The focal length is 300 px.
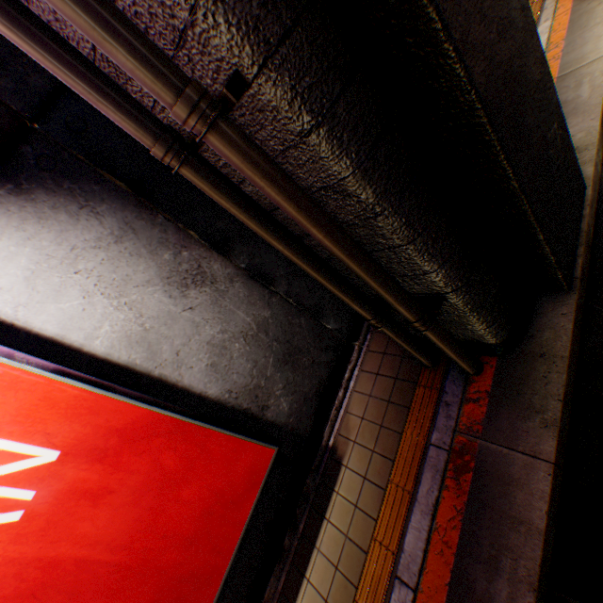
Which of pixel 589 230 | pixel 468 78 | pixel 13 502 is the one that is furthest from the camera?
pixel 589 230

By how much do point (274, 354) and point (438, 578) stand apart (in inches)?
114

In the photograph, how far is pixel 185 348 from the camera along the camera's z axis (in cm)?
352

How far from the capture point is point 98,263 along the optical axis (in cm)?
301

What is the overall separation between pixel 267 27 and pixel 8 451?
316 centimetres

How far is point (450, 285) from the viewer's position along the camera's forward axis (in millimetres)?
2826

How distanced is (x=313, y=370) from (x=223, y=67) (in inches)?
151

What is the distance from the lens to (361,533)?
3.64 metres

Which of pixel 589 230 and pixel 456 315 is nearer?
pixel 456 315

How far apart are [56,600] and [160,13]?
13.1ft

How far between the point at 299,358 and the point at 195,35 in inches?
146

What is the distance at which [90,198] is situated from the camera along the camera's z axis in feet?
9.74

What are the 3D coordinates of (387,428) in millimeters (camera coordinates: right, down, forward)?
(1164, 1711, 4070)

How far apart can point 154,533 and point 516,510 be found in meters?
3.30

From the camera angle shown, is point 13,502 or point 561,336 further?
point 561,336

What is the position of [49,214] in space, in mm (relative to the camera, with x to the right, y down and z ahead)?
(-2327, -805, 2783)

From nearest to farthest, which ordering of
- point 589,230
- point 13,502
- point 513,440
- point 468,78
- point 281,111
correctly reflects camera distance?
1. point 281,111
2. point 468,78
3. point 13,502
4. point 513,440
5. point 589,230

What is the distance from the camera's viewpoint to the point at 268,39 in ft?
5.18

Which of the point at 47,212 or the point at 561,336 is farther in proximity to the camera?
the point at 561,336

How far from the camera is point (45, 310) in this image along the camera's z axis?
2.76 m

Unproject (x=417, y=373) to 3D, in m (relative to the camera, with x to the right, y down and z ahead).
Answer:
(1.60, 0.99, 4.16)

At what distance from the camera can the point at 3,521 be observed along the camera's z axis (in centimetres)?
211

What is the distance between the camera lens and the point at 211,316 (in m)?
3.70
